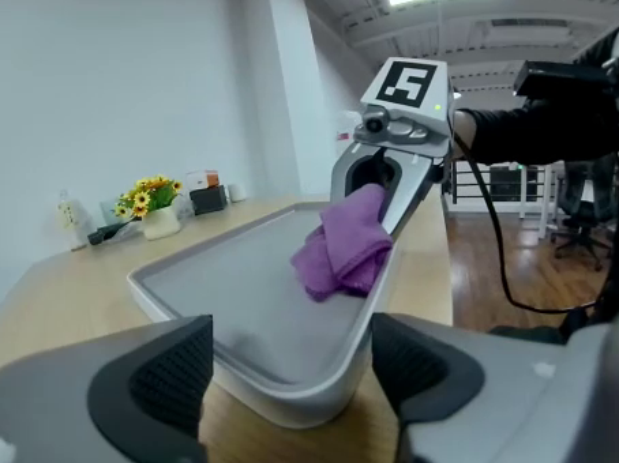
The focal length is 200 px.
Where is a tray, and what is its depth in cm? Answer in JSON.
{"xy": [289, 354], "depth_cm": 10.6}
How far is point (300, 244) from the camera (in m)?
0.277
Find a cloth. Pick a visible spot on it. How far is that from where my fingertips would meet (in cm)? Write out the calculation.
Where the fingertips would meet: at (307, 313), depth ~ 11.0 cm
Cloth: at (344, 256), depth ~ 13.2 cm
Forward = object depth - fingertip depth = 13.2 - 11.0 = 2.2 cm
Right of the fingertips ~ 2.5 cm
Down from the fingertips ~ -2.9 cm
Distance = sqrt(forward**2 + right**2 + down**2) = sqrt(2.2**2 + 2.5**2 + (-2.9)**2) = 4.4 cm
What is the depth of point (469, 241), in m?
1.782
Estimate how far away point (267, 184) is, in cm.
141.9
